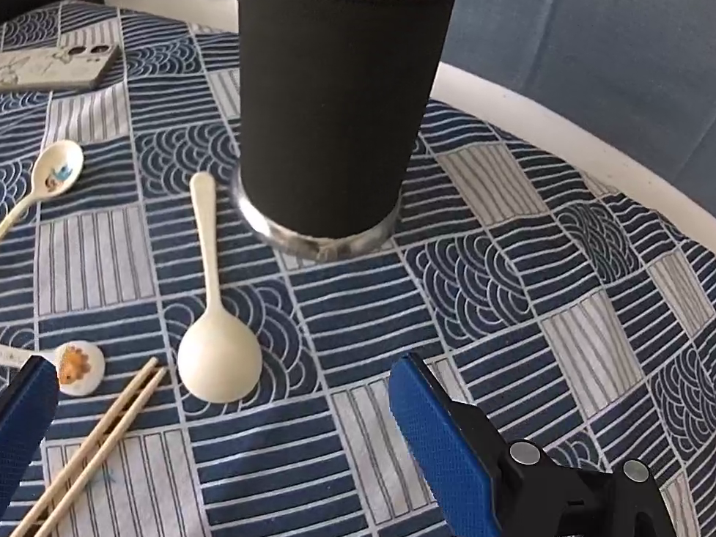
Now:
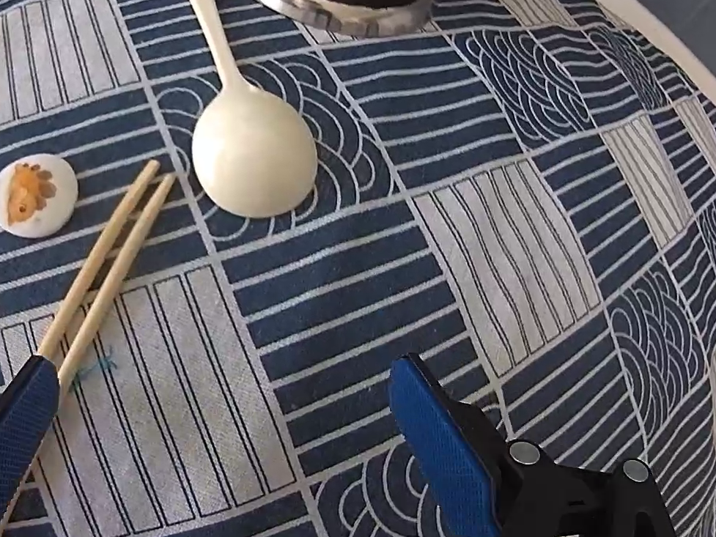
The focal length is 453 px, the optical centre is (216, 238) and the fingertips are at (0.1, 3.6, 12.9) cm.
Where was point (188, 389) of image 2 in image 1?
[154, 501]
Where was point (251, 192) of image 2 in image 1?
[213, 386]
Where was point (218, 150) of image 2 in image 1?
[196, 355]
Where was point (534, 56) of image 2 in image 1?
[485, 257]
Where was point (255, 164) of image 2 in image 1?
[218, 367]
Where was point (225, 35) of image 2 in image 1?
[217, 264]
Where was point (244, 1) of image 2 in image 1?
[238, 230]
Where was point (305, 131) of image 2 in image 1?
[257, 346]
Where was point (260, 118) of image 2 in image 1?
[227, 335]
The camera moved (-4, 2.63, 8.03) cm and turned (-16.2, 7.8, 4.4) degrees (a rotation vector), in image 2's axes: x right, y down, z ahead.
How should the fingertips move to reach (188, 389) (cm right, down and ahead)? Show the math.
Match in image 1: (154, 501)
Lens distortion: large, but it mostly cancels out here
Without the rotation = (154, 501) rotated by (16.2, -7.8, -4.4) degrees = (114, 360)
Parallax in x = 114 - 188 = -74 px
Pixels from centre = 114 - 216 = -102 px
Depth = (focal length * move right - pixels from centre * move ahead) / parallax = (453 * (-4) - (-102) * 8.03) / (-74) = (-1812 - (-819.06)) / (-74) = -992.94 / (-74) = 13.4 cm
Right of the camera ~ -0.9 cm
Down from the camera ~ 4.7 cm
Offset = (right, down, depth) - fingertips = (-0.9, 4.7, 13.4) - (0.1, 3.6, 12.9) = (-1.0, 1.1, 0.5) cm
Would closing now pinch that exact spot? maybe
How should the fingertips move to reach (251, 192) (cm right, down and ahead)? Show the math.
Match in image 1: (213, 386)
Lens distortion: small
Without the rotation = (213, 386) rotated by (16.2, -7.8, -4.4) degrees = (158, 256)
Parallax in x = 158 - 251 = -93 px
Pixels from centre = 158 - 216 = -58 px
Depth = (focal length * move right - pixels from centre * move ahead) / parallax = (453 * (-4) - (-58) * 8.03) / (-93) = (-1812 - (-465.74)) / (-93) = -1346.26 / (-93) = 14.5 cm
Right of the camera = (x - centre x) * depth / focal length = (251 - 216) * 14.5 / 453 = 1.1 cm
Down from the camera = (y - centre y) * depth / focal length = (192 - 238) * 14.5 / 453 = -1.5 cm
Offset = (right, down, depth) - fingertips = (1.1, -1.5, 14.5) - (0.1, 3.6, 12.9) = (1.0, -5.1, 1.6) cm
Would closing now pinch that exact spot? no
